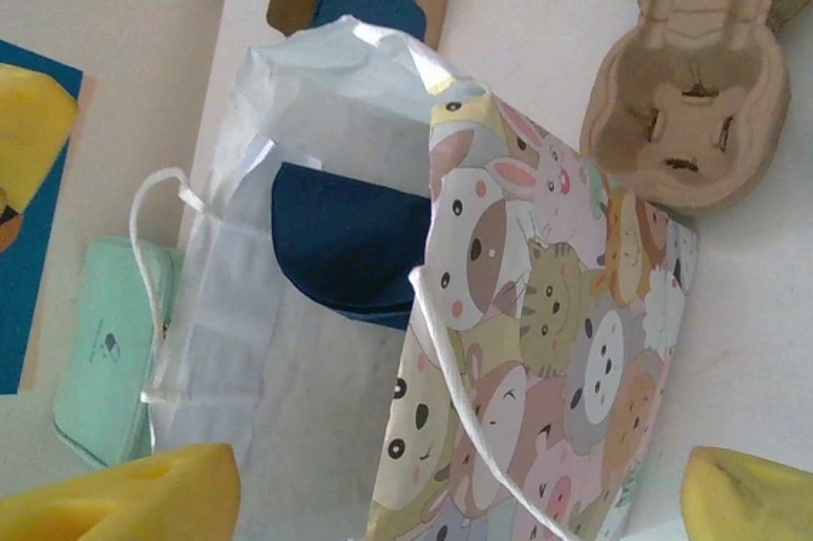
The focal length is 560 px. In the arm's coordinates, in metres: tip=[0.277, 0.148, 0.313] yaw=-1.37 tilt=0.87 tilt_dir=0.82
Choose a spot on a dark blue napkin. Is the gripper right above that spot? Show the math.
Dark blue napkin: at (349, 237)
Spot straight below the gripper: (742, 411)
Offset right in the picture ~ -0.117 m
Offset up in the picture ~ 0.078 m
Picture right, in the arm's axes = (cos(yaw), sin(yaw)) = (cos(-1.37), sin(-1.37)) = (0.199, -0.980)
Picture up, in the arm's axes = (-sin(yaw), cos(yaw)) = (0.980, 0.199)
Move = offset right * picture right + offset up * picture up = -0.117 * (0.199, -0.980) + 0.078 * (0.980, 0.199) = (0.053, 0.130) m
New position = tip + move = (0.277, 0.148) + (0.053, 0.130) = (0.330, 0.278) m
Length of the move = sqrt(0.053**2 + 0.130**2) = 0.140 m
Lined up (within 0.02 m)? 0.140 >= 0.02, so no
